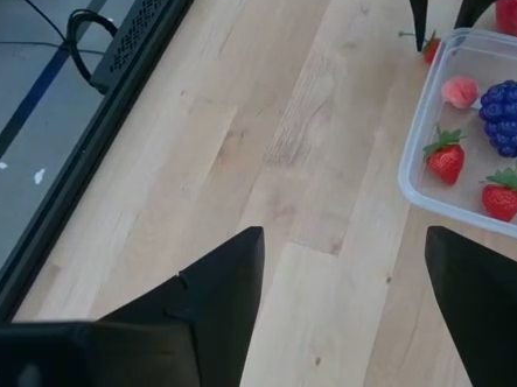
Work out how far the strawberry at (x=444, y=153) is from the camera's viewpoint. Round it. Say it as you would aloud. twelve inches
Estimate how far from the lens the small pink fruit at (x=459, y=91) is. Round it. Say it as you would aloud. thirteen inches
